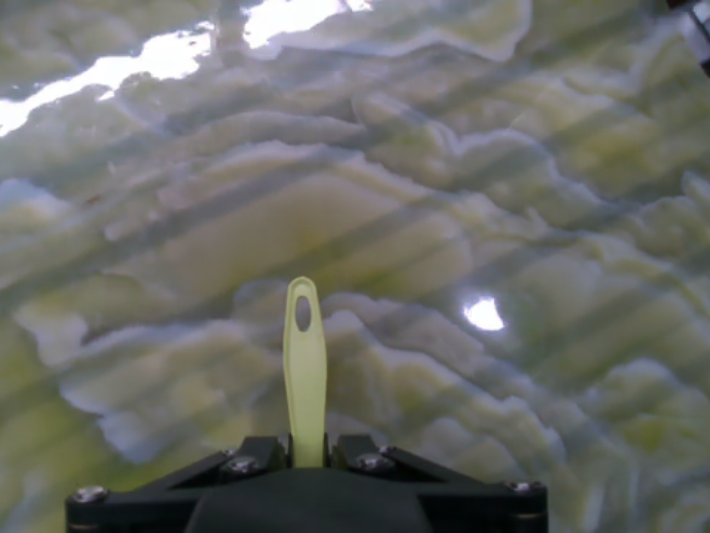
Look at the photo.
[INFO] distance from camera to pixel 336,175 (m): 0.299
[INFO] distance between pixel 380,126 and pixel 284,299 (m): 0.091
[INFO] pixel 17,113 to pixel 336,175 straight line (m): 0.140
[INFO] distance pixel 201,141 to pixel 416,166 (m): 0.097
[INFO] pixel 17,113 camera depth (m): 0.280
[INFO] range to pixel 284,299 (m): 0.286
